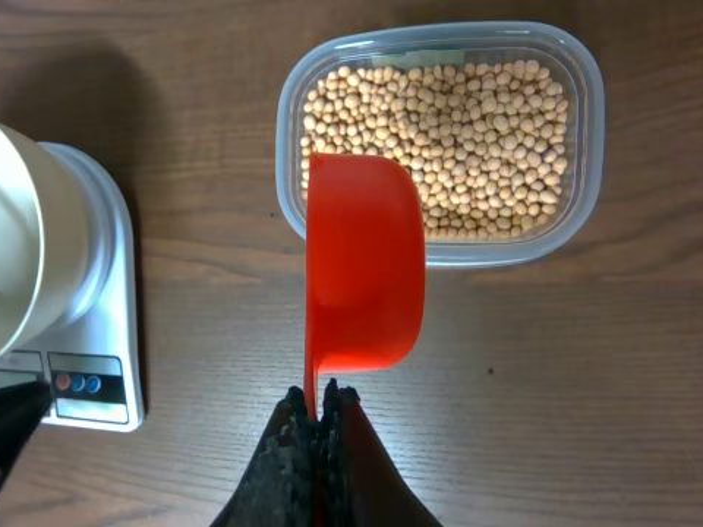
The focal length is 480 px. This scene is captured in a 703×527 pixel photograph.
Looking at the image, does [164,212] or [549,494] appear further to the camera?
[164,212]

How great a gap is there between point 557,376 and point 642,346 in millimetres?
51

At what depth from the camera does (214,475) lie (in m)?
0.35

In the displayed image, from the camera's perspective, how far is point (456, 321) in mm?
317

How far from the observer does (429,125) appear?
26.1 centimetres

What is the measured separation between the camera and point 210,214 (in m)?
0.34

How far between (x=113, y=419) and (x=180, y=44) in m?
0.29

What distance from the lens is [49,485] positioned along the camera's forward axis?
1.240 ft

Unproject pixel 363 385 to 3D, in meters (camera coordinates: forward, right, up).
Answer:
(0.329, 0.008, -0.084)

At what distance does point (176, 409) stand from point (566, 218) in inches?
11.62

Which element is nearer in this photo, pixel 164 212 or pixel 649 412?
pixel 649 412

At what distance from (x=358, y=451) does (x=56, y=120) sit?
398 millimetres

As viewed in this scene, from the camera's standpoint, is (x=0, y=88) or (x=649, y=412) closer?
(x=649, y=412)

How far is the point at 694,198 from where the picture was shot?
293mm

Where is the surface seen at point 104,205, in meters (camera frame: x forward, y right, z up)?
(0.325, -0.178, 0.042)

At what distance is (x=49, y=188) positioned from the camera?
26.2 centimetres

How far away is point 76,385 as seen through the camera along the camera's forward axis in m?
0.35
